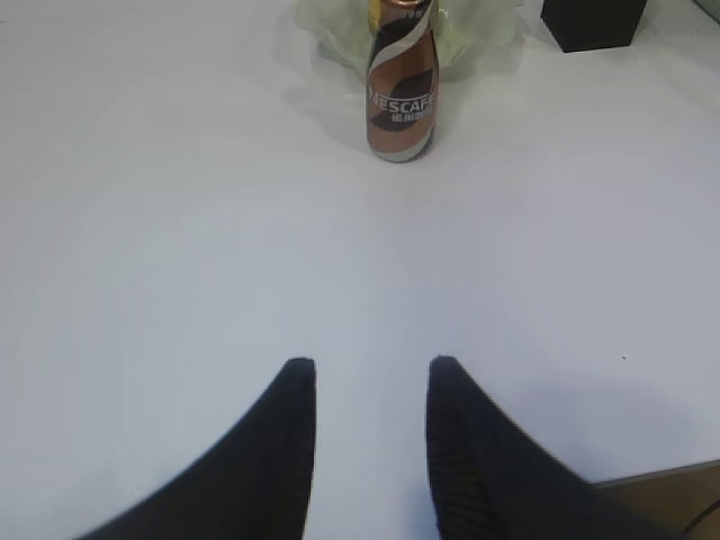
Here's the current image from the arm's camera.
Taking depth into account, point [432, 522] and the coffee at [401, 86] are 11.4 in apart.
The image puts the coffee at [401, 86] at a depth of 16.1 in.
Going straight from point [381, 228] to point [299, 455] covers 13.2 in.
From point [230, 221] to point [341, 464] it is 8.2 in.
